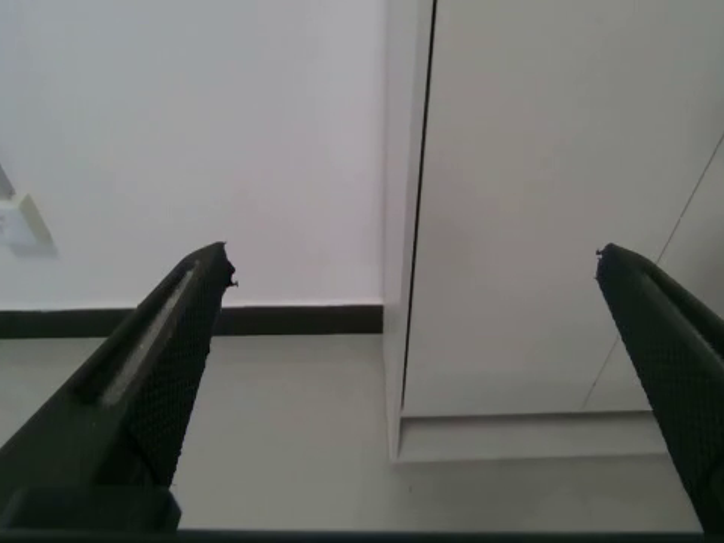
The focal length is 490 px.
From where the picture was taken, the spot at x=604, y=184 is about 44.3cm away.
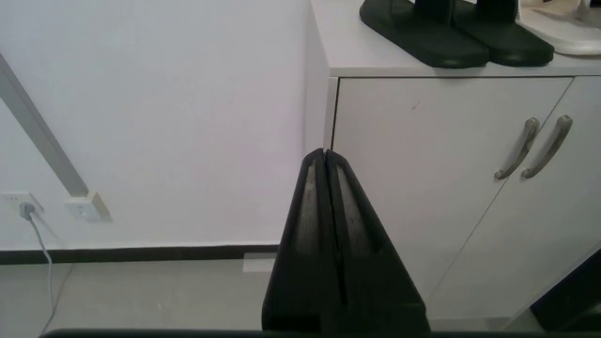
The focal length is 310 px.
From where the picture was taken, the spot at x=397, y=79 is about 31.8cm away.
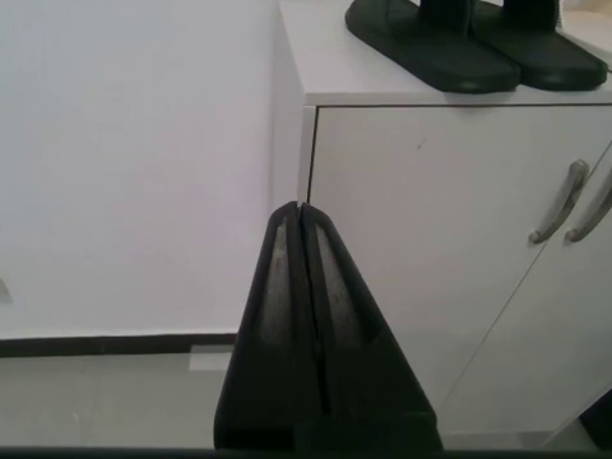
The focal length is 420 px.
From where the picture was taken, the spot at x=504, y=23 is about 41.5cm away.
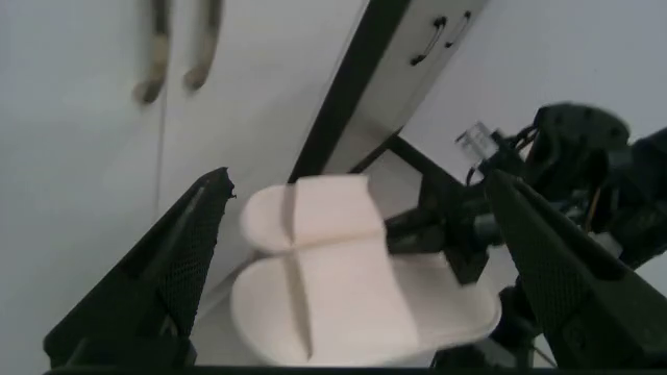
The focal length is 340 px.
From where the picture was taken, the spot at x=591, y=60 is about 97.1cm away.
